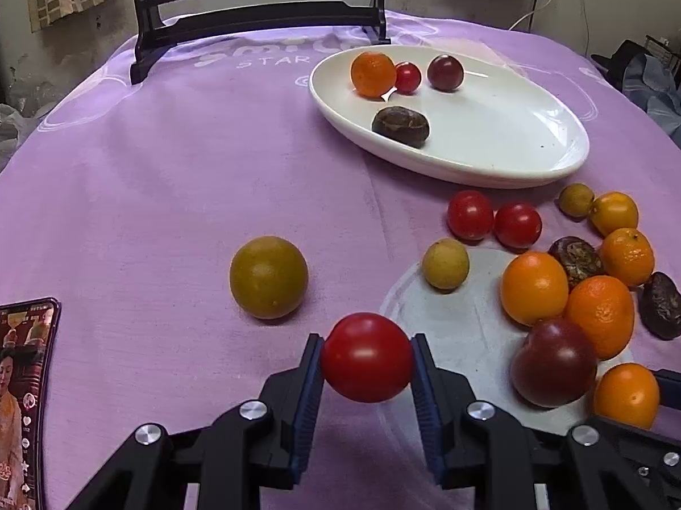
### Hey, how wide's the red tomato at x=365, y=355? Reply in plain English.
I'd put it at 3.0 cm.

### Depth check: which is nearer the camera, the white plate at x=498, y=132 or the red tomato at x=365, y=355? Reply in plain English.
The red tomato, by the look of it.

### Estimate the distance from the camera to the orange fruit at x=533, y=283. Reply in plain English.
Estimated at 15.6 cm.

